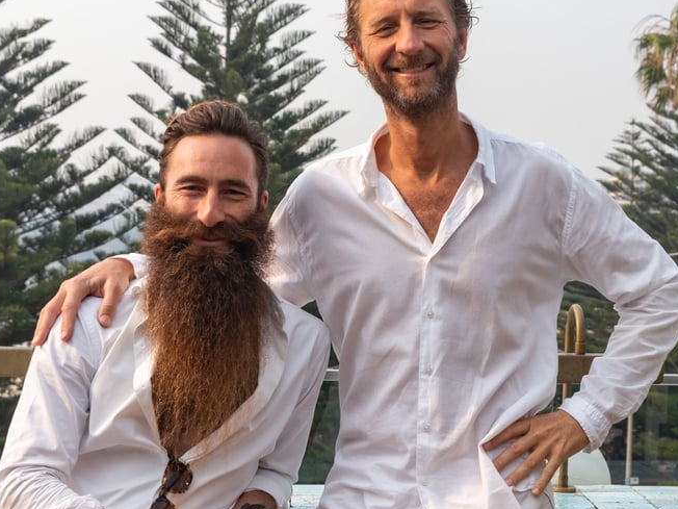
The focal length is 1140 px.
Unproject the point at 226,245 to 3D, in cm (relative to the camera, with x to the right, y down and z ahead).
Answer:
(-18, -1, 180)

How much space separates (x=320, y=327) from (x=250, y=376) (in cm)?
17

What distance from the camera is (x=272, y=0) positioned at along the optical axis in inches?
1050

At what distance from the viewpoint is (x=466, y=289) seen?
1.82m

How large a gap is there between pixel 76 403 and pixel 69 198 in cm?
2410

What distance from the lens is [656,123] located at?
107 feet

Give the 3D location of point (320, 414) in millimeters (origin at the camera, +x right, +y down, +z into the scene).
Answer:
(-40, 352, 2503)

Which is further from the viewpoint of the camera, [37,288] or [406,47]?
[37,288]

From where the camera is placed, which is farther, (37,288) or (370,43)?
(37,288)

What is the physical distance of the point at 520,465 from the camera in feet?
5.84

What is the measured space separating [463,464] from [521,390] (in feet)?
0.52

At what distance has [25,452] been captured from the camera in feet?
5.38

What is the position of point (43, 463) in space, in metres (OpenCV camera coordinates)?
(-0.42, 0.30, 1.64)

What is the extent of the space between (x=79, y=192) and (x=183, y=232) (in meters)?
24.0

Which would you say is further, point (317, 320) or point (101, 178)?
point (101, 178)

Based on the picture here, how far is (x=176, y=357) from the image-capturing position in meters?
1.73

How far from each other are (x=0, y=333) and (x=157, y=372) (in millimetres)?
23700

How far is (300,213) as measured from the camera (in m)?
1.97

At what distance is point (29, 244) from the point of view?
25019 millimetres

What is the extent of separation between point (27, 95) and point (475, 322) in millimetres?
25476

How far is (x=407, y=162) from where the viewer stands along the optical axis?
190 cm
